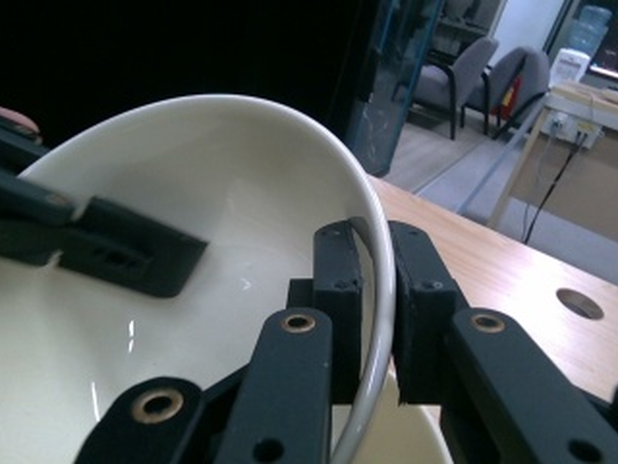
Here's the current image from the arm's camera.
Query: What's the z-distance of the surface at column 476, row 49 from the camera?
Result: 332.5 cm.
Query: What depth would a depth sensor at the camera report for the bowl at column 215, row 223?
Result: 15.8 cm.
